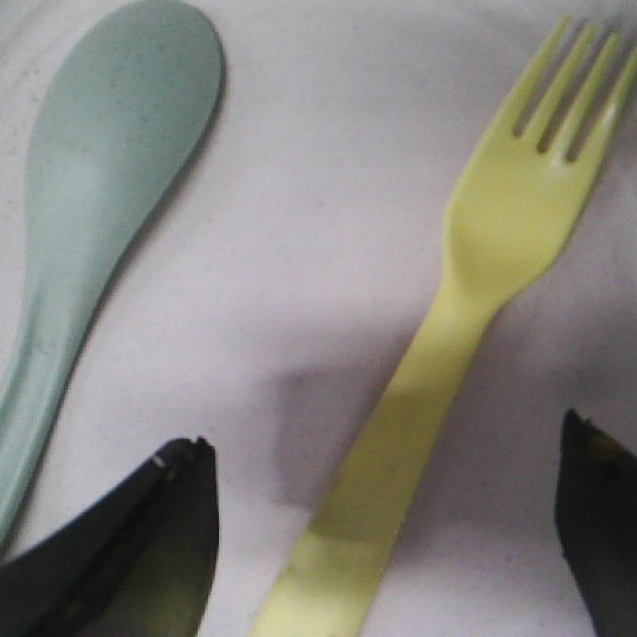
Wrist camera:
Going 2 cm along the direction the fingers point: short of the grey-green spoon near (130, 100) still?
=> yes
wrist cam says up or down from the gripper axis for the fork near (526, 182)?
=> up
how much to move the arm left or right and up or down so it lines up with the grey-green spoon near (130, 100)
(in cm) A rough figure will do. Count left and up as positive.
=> (5, 6)
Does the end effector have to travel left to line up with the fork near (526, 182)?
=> no
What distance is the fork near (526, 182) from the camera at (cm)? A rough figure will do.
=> 13
